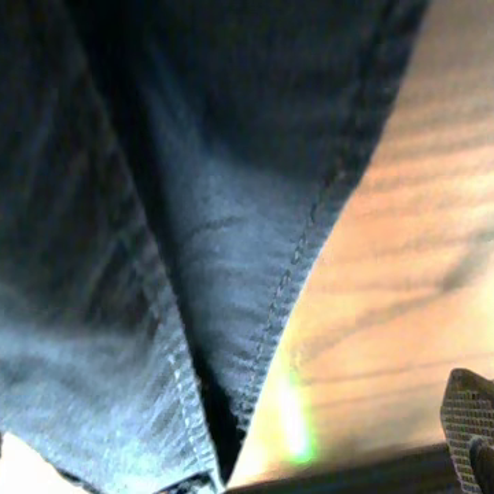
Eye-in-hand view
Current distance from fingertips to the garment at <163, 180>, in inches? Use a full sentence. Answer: The straight-line distance between the gripper tips and the garment at <163, 180> is 2.2 inches.
